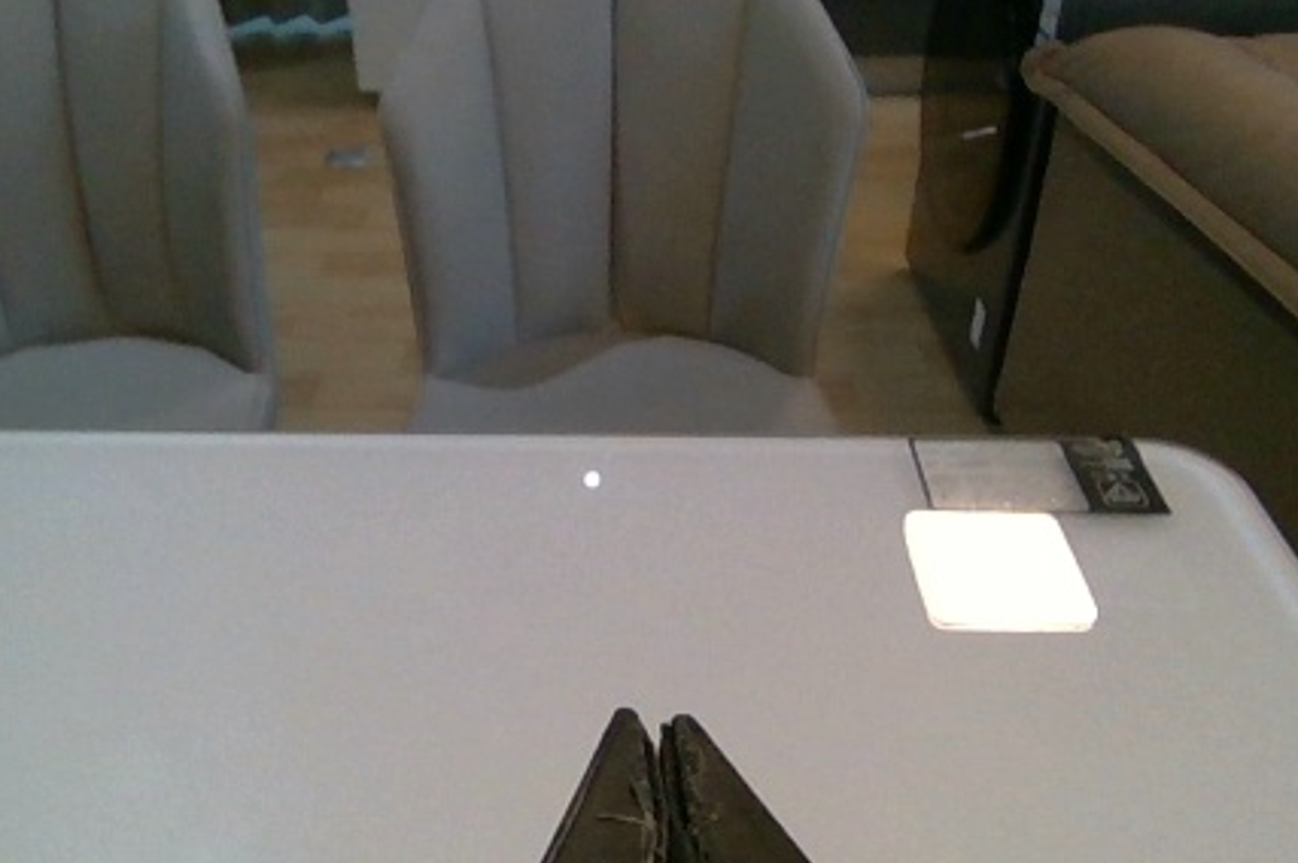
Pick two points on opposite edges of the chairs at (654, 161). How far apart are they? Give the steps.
True size ≈ 43.5 cm
Edge pixels: (390, 161), (855, 161)
Size in pixels = 855 - 390 = 465 px
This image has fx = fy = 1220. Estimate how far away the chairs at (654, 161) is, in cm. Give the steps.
Distance = focal length * true size / size in pixels = 1220 * 43.5 / 465 = 114.1 cm
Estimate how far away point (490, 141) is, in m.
1.188
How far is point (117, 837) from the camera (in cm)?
51.8
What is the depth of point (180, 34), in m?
1.160
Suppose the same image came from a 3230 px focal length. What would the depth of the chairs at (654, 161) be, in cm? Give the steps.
Distance = focal length * true size / size in pixels = 3230 * 43.5 / 465 = 302.2 cm
